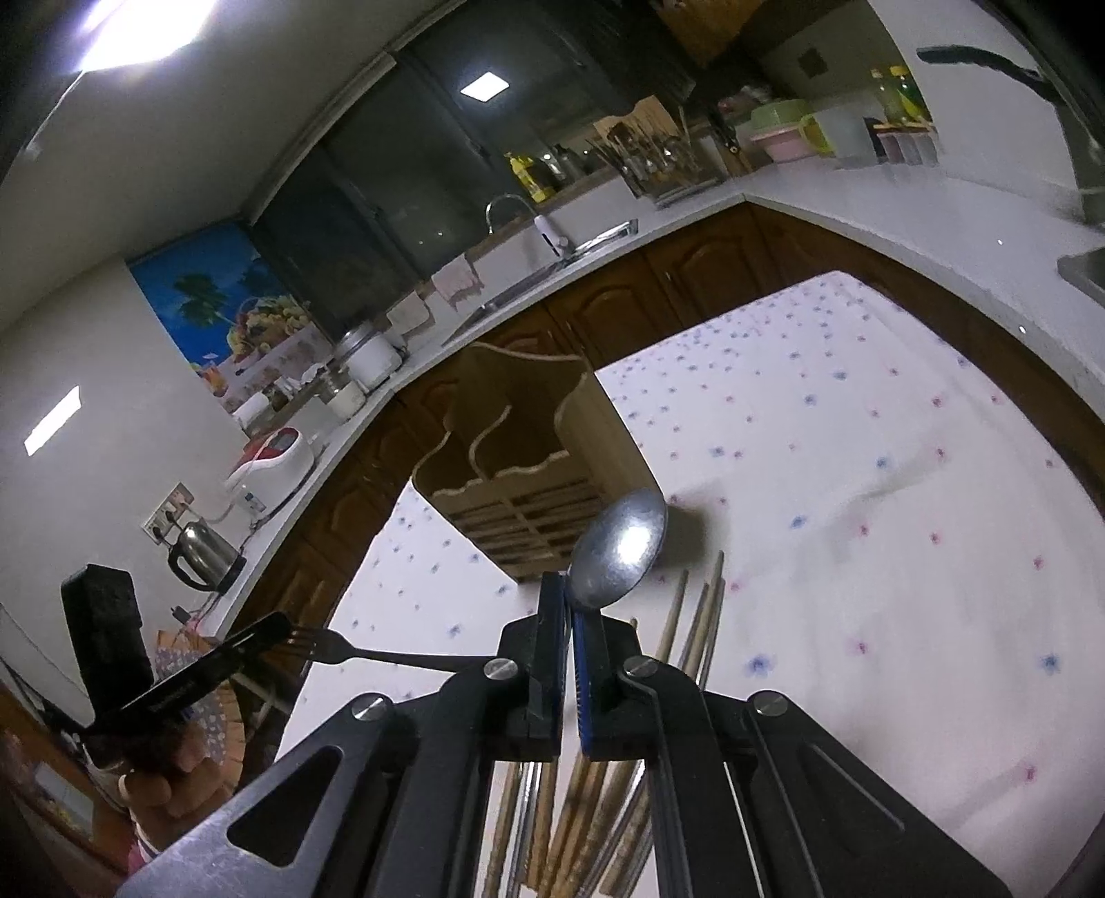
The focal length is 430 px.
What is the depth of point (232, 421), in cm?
140.0
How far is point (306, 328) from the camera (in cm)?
202.6
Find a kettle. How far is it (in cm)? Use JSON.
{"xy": [216, 562], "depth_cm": 91.0}
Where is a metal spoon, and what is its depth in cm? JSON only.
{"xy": [615, 550], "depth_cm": 10.6}
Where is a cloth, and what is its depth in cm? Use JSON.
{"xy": [915, 553], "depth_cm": 17.8}
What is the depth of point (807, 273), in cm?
79.0
